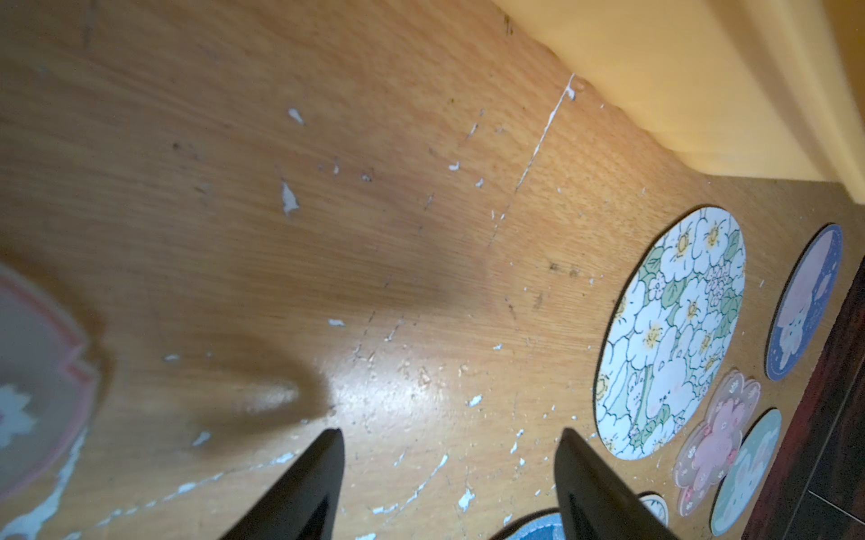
### If you had to point to where the pink blossom coaster located at (707, 456) isn't, would you point right or left of centre?
left

### If the left and right halves of the photo were swapped, would the pink blossom coaster located at (707, 456) end up in the left half?
yes

